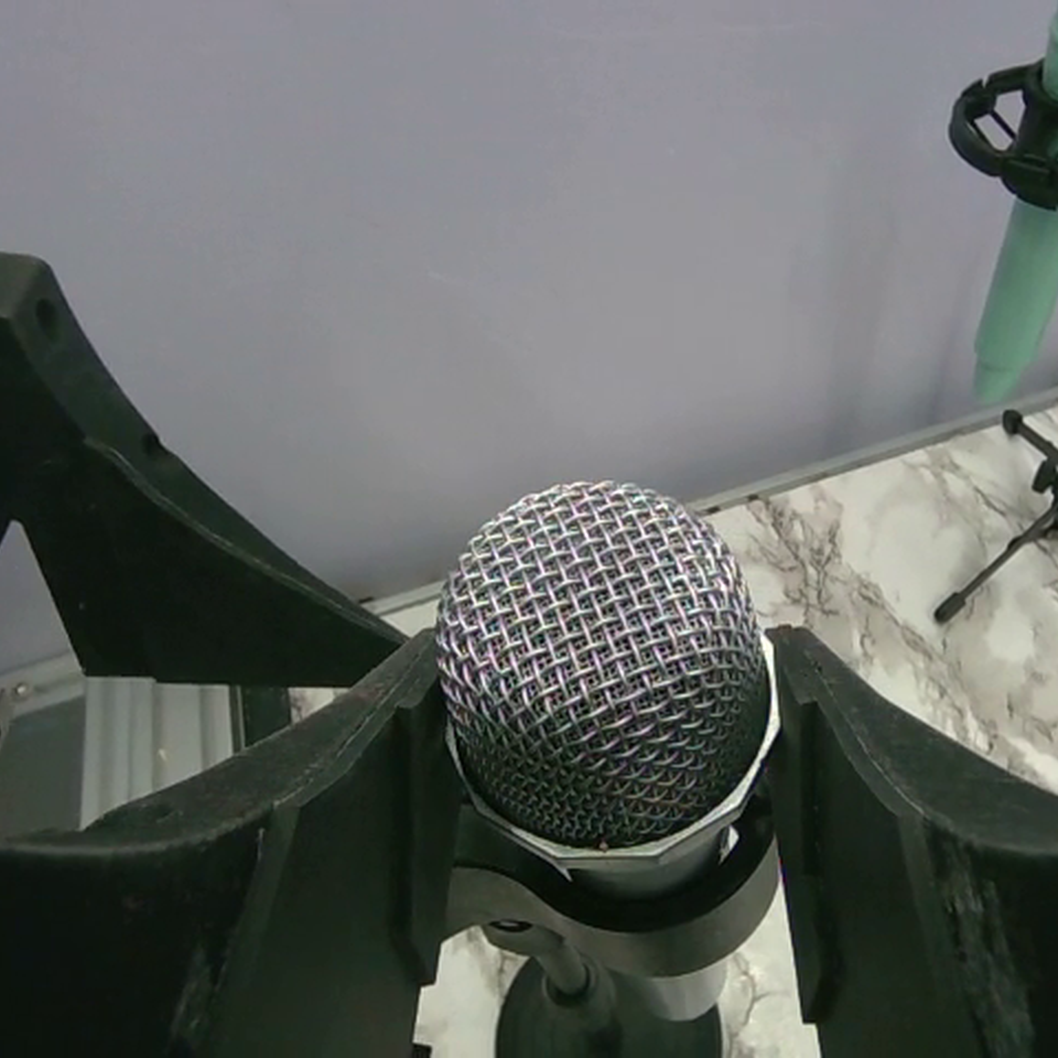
Toward the round-based stand at (598,1023), the microphone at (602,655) must move in the image in this vertical direction: down.
Along the camera's depth axis, the microphone relative to the round-based stand at (598,1023) is closer.
